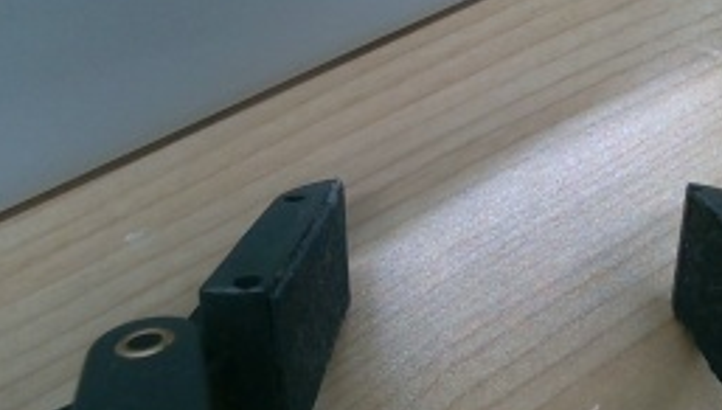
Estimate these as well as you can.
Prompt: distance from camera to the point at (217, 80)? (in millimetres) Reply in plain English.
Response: From where the picture was taken, the point at (217, 80) is about 122 mm away.

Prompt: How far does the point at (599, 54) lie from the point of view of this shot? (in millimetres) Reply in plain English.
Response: Judging by eye, the point at (599, 54) is 130 mm from the camera.

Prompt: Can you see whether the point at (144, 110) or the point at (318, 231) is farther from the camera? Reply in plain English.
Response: Of the point at (144, 110) and the point at (318, 231), the one farther from the camera is the point at (144, 110).

